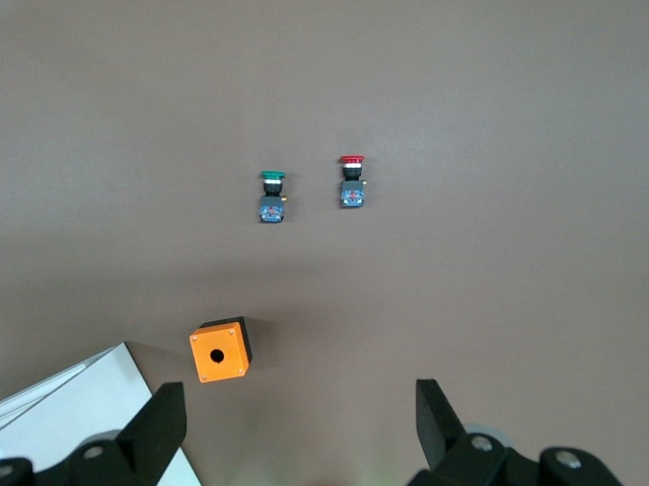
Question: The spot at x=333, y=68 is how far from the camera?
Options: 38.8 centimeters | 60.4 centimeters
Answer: 60.4 centimeters

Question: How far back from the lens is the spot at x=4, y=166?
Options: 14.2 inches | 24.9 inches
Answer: 24.9 inches

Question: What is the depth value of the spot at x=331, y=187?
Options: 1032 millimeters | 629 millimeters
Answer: 629 millimeters

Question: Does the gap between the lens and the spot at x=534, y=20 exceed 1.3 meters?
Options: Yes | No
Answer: No

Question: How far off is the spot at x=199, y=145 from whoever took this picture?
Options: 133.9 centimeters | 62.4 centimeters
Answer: 62.4 centimeters

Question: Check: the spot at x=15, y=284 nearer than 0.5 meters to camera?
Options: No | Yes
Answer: No

